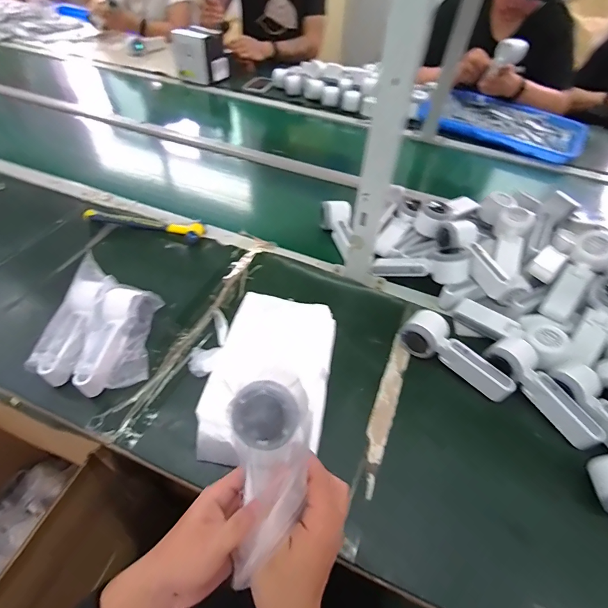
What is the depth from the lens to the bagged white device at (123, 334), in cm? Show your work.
Edge pixels: (119, 284), (91, 398)
Actual size parallel to the image plane ≈ 17.4 cm
Size in the image = √((119 − 91)² + (398 − 284)²) = 117 px
Focal length ≈ 370 px
Distance from the camera = focal length × actual size / size in the image = 370 × 17.4 / 117 = 55.0 cm
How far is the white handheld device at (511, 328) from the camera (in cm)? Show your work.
Edge pixels: (464, 299), (566, 354)
Actual size parallel to the image plane ≈ 18.4 cm
Size in the image = √((566 − 464)² + (354 − 299)²) = 116 px
Distance from the camera = focal length × actual size / size in the image = 370 × 18.4 / 116 = 58.7 cm
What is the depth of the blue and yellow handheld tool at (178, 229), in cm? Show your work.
Edge pixels: (82, 216), (205, 232)
Actual size parallel to the image plane ≈ 25.2 cm
Size in the image = √((205 − 82)² + (232 − 216)²) = 124 px
Distance from the camera = focal length × actual size / size in the image = 370 × 25.2 / 124 = 75.2 cm
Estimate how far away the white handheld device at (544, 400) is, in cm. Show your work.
Edge pixels: (497, 341), (599, 444)
Actual size parallel to the image plane ≈ 20.7 cm
Size in the image = √((599 − 497)² + (444 − 341)²) = 145 px
Distance from the camera = focal length × actual size / size in the image = 370 × 20.7 / 145 = 52.8 cm
